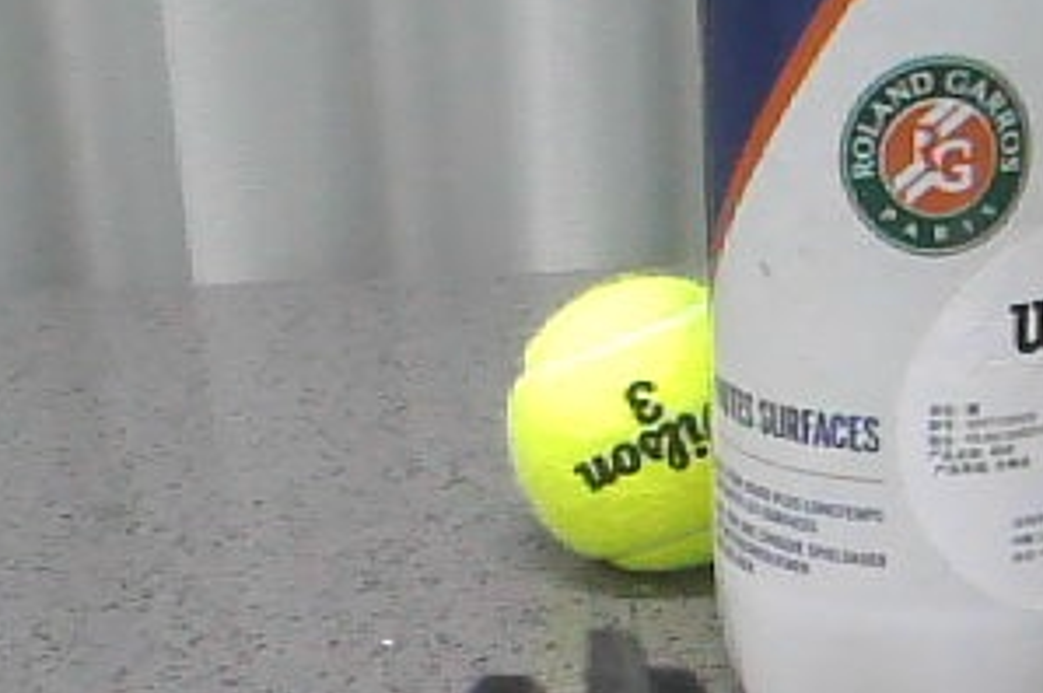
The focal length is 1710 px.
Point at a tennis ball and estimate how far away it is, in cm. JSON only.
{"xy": [610, 421], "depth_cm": 37.0}
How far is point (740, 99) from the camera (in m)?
0.28
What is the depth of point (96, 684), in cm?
36.3
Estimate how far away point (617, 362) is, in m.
0.37
